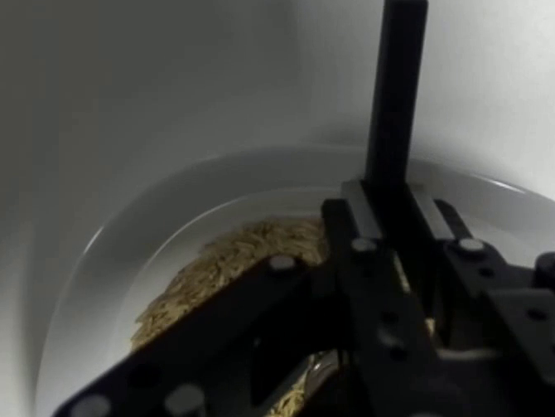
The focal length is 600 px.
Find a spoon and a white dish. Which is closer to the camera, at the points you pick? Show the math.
Spoon: at (398, 84), depth ≈ 15.7 cm
White dish: at (90, 312), depth ≈ 21.6 cm
Comparison: 15.7 < 21.6
Closer to the camera: spoon
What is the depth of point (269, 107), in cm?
21.0
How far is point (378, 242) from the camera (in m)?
0.131
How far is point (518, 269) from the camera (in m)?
0.126
